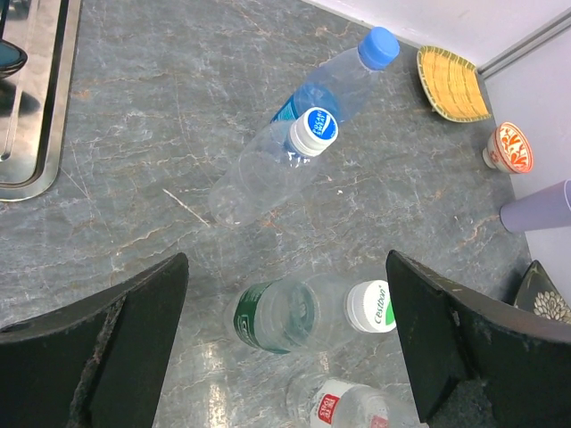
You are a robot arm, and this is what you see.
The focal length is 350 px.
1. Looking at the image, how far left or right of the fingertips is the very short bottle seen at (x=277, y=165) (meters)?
left: 0.009
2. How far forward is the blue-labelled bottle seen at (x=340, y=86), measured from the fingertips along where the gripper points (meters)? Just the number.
0.230
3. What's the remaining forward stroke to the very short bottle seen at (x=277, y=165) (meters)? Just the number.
0.132
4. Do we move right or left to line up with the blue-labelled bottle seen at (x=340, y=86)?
right
